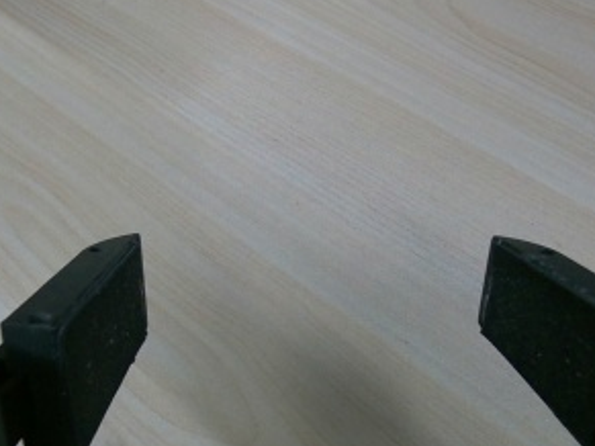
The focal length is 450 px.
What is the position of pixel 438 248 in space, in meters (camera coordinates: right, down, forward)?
(0.048, 0.009, 0.155)

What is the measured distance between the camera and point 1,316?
0.490 feet

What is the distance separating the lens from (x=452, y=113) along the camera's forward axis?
0.18 metres

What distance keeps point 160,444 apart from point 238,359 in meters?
0.04

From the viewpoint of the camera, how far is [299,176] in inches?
6.60

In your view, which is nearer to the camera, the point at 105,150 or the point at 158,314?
the point at 158,314

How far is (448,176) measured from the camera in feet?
0.54

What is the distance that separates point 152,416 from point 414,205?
0.370 feet

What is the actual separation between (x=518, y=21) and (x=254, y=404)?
0.19 meters

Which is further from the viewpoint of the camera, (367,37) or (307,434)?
(367,37)

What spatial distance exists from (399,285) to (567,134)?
8.8cm

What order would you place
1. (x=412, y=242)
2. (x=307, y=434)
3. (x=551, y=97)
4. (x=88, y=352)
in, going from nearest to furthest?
(x=88, y=352)
(x=307, y=434)
(x=412, y=242)
(x=551, y=97)

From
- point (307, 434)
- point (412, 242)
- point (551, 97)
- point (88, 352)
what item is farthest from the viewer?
point (551, 97)

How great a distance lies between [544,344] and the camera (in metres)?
0.08

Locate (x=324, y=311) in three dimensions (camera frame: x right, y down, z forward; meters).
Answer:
(0.009, 0.029, 0.147)

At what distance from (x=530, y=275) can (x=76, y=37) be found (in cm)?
20.7

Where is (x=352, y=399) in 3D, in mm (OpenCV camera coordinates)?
(17, 54, 136)

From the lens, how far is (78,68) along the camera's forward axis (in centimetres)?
19.2

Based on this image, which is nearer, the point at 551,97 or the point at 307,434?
the point at 307,434

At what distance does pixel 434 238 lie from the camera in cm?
15.7

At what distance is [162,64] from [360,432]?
16.4 centimetres

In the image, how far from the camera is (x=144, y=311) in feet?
0.33

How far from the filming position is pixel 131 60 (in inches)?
7.58
